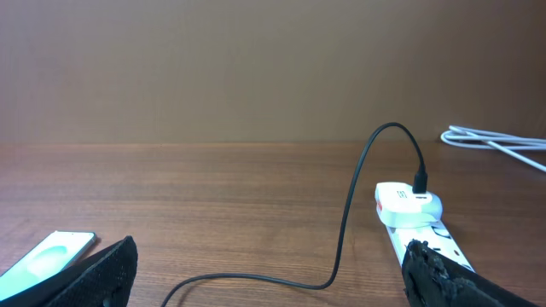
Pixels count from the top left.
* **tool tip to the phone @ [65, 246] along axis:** 199 millimeters
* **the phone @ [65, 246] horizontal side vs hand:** left
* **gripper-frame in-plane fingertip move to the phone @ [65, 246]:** 267 millimeters left / 186 millimeters down
